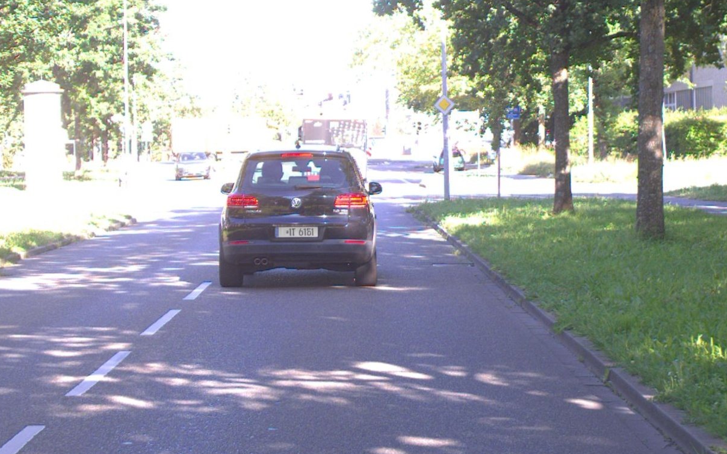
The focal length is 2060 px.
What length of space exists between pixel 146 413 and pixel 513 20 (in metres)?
27.7

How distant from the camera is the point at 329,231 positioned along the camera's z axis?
23.0m

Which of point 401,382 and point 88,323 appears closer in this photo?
point 401,382

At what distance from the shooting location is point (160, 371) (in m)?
14.7

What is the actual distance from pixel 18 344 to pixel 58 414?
16.1 ft

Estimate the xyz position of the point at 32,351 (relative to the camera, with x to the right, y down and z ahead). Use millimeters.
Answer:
(-2609, 976, 16303)

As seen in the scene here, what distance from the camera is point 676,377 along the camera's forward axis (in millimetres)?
12657

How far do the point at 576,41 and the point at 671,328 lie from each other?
2587 cm

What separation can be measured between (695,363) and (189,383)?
3.34m

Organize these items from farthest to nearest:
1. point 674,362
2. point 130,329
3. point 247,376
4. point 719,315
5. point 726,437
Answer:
point 130,329 → point 719,315 → point 247,376 → point 674,362 → point 726,437

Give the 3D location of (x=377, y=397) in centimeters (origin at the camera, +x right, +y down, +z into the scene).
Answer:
(8, 106, 1299)

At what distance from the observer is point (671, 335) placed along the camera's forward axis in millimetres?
14961

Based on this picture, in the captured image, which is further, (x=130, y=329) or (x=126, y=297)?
(x=126, y=297)

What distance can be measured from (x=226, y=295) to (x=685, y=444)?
38.4ft

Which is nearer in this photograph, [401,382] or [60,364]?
[401,382]

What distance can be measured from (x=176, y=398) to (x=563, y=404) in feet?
7.86

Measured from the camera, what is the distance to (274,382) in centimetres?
1382

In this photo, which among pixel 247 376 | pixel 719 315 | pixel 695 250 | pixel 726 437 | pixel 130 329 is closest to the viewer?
pixel 726 437

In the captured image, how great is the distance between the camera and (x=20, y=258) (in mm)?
31104

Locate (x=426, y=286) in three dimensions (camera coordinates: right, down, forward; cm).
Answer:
(73, 69, 2392)

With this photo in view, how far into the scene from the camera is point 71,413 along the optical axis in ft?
40.0

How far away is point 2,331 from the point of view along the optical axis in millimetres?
18375

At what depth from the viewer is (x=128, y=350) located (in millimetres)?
16141
